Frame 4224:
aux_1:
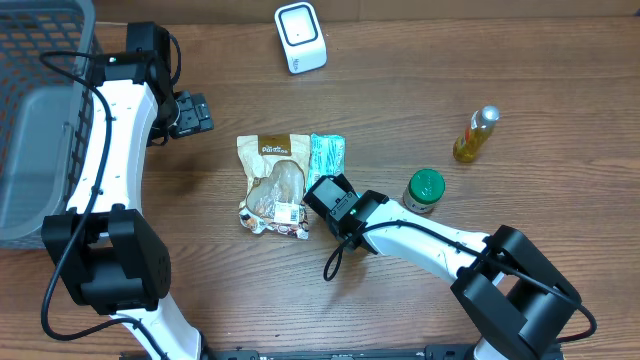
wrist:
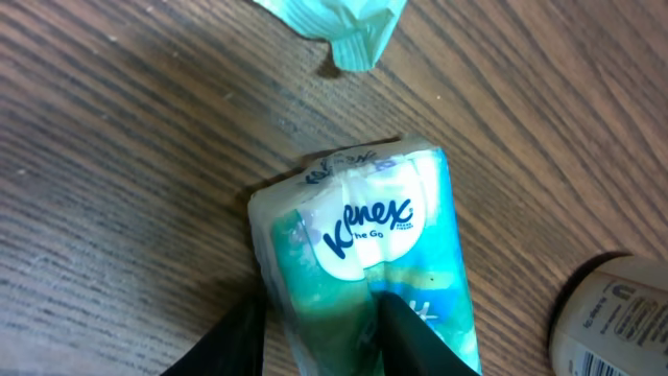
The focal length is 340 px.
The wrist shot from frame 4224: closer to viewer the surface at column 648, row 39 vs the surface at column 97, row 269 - The surface at column 97, row 269.
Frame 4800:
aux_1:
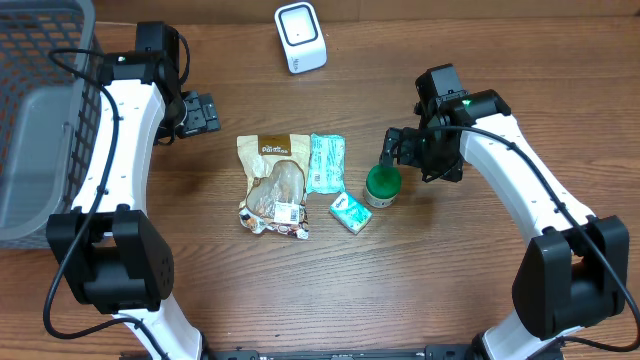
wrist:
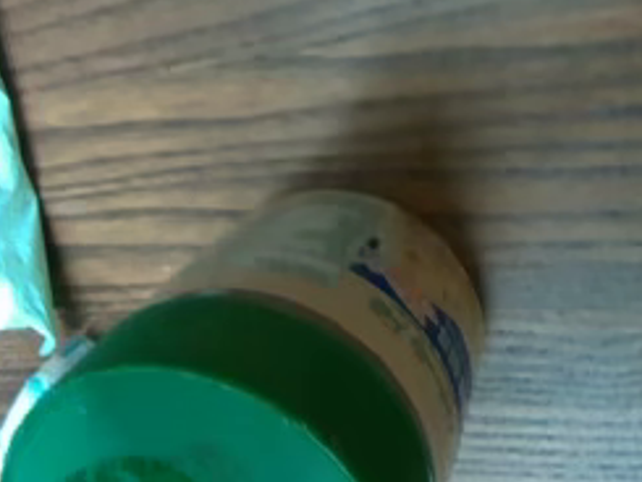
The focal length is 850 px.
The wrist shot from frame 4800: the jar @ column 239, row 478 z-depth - 12.5 centimeters.
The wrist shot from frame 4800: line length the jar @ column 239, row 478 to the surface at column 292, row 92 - 9.3 centimeters.
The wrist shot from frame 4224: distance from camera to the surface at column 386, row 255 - 8.6 centimeters.
